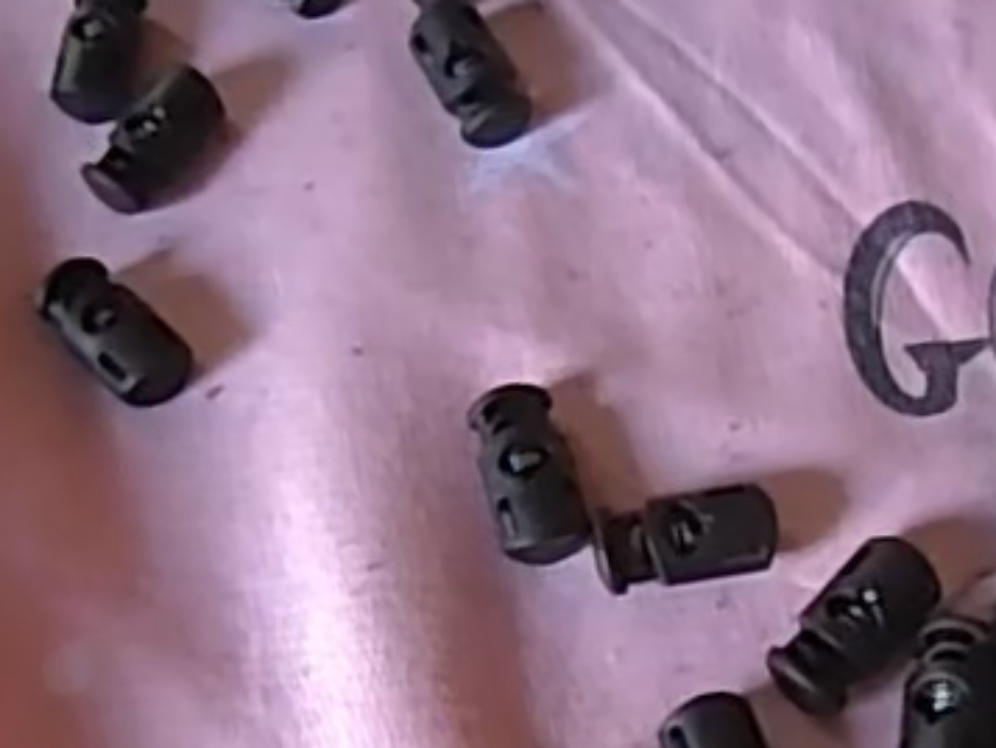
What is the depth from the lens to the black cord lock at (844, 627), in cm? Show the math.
Opposite edges: (923, 551), (789, 703)
Actual size parallel to the image plane ≈ 3.0 cm
Size in pixels = sqrt((923 - 789)^2 + (703 - 551)^2) = 203 px
Focal length ≈ 1670 px
Depth = focal length * actual size / size in pixels = 1670 * 3.0 / 203 = 24.7 cm
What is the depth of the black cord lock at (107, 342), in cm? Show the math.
Opposite edges: (49, 270), (179, 397)
Actual size parallel to the image plane ≈ 3.0 cm
Size in pixels = sqrt((179 - 49)^2 + (397 - 270)^2) = 182 px
Depth = focal length * actual size / size in pixels = 1670 * 3.0 / 182 = 27.5 cm
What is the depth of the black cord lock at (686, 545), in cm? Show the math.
Opposite edges: (595, 556), (778, 522)
Actual size parallel to the image plane ≈ 2.9 cm
Size in pixels = sqrt((778 - 595)^2 + (556 - 522)^2) = 186 px
Depth = focal length * actual size / size in pixels = 1670 * 2.9 / 186 = 26.0 cm
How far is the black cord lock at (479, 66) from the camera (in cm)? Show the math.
Opposite edges: (426, 5), (513, 143)
Actual size parallel to the image plane ≈ 2.9 cm
Size in pixels = sqrt((513 - 426)^2 + (143 - 5)^2) = 163 px
Depth = focal length * actual size / size in pixels = 1670 * 2.9 / 163 = 29.7 cm
